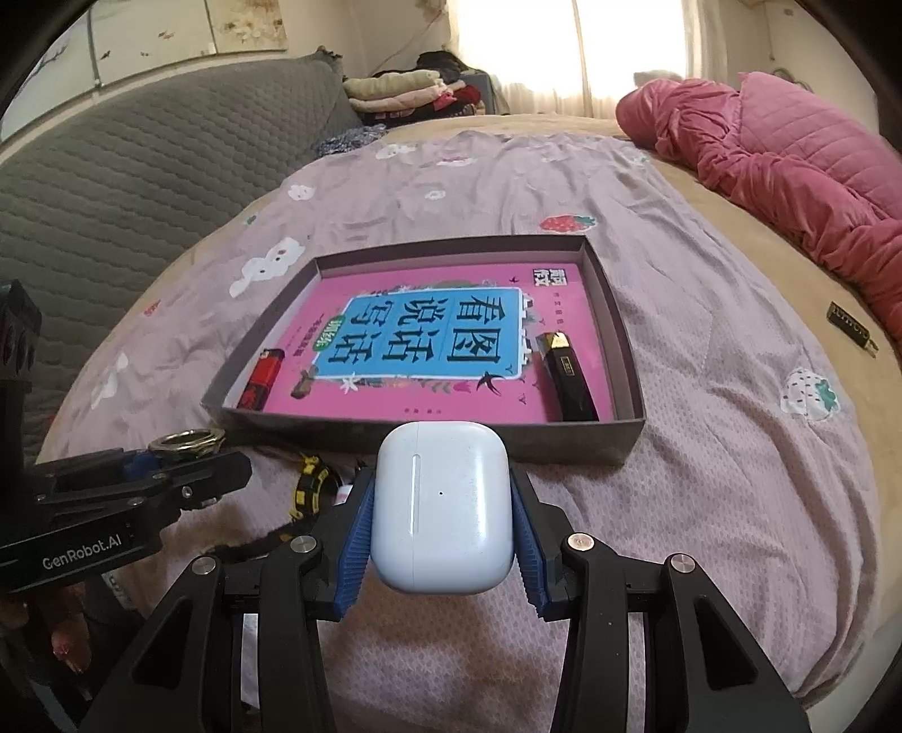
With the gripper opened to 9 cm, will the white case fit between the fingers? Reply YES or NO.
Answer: YES
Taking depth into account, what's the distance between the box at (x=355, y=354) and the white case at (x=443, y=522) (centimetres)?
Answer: About 20.4 cm apart.
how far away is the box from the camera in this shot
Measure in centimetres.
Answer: 27.3 cm from the camera.
